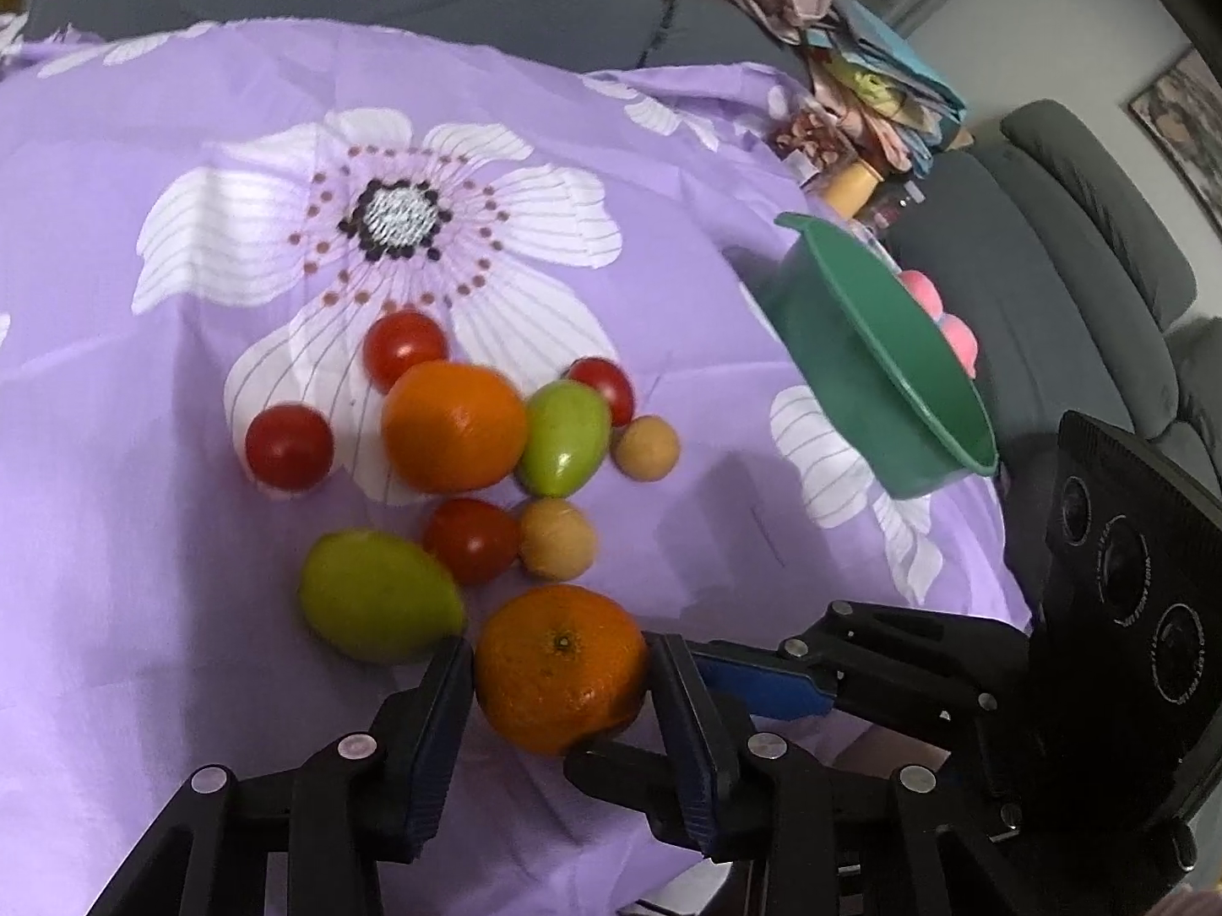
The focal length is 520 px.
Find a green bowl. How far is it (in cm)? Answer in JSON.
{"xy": [867, 366], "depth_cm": 21.7}
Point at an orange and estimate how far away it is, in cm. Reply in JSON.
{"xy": [563, 666], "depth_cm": 10.6}
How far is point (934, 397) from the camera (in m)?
0.332
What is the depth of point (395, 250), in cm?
18.9
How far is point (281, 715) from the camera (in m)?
0.108
